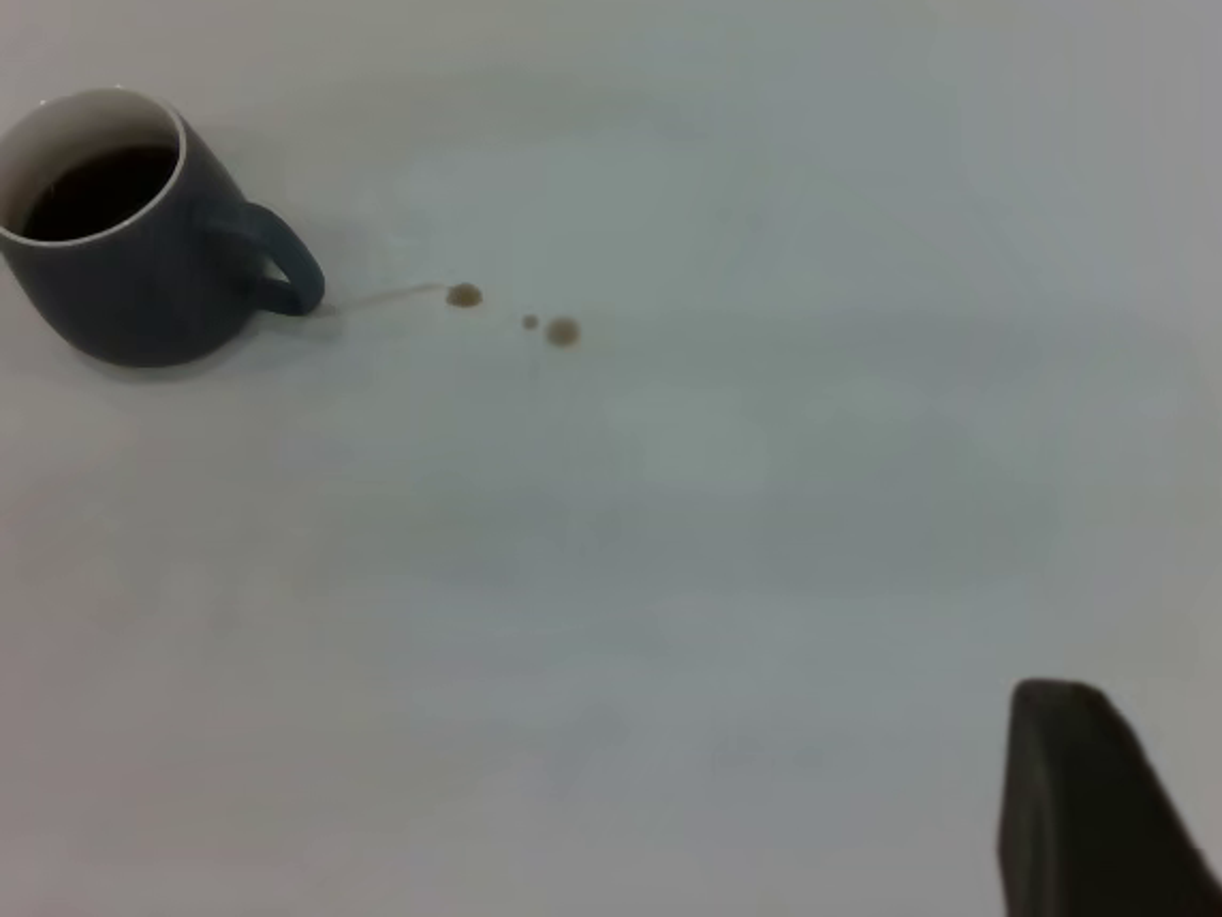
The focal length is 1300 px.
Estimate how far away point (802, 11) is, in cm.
66.3
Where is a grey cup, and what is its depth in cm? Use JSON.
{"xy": [131, 234], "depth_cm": 49.2}
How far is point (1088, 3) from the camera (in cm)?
66.2
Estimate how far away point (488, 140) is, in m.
0.623
